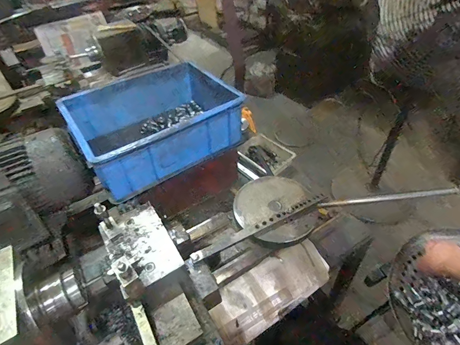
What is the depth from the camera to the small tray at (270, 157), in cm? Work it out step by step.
Edge pixels: (241, 144), (285, 169)
Actual span across the line of sight ≈ 16.9 cm
Span in the image = √((285 - 241)² + (169 - 144)²) = 51 px
Focal length ≈ 290 px
Depth = focal length × actual span / span in the image = 290 × 16.9 / 51 = 96.1 cm
